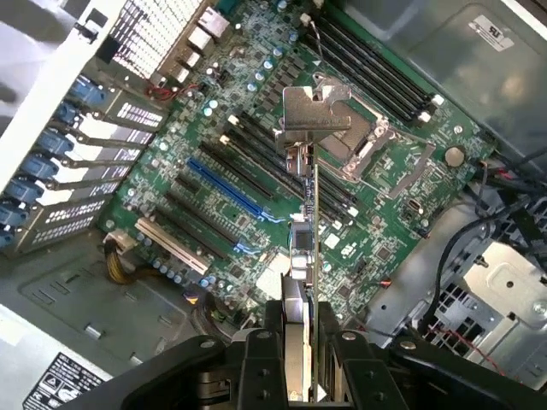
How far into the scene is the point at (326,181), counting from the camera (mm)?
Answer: 340 mm, roughly.
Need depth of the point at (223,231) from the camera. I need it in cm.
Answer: Around 34.5 cm.
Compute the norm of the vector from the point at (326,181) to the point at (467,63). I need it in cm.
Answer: roughly 15.4 cm
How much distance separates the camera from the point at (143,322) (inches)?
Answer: Approximately 11.2 in.
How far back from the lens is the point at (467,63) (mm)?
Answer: It's roughly 268 mm from the lens.
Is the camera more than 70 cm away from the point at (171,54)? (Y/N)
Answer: N
